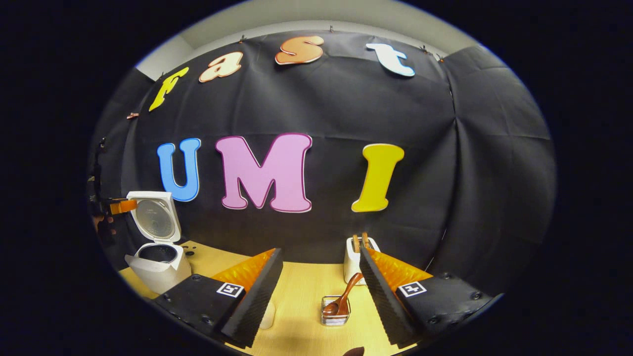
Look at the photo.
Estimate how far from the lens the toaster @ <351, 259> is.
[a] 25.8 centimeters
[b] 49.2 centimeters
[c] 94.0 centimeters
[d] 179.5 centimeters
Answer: [b] 49.2 centimeters
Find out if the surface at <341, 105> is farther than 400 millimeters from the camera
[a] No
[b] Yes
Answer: [b] Yes
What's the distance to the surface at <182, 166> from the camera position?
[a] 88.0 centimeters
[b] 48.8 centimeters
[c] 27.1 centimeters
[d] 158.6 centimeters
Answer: [b] 48.8 centimeters
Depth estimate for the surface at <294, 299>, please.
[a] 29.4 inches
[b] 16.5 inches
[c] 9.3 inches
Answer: [b] 16.5 inches
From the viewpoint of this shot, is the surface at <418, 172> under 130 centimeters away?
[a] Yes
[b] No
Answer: [a] Yes
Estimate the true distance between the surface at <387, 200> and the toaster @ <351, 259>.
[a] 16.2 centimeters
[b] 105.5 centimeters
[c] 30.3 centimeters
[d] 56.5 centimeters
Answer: [c] 30.3 centimeters
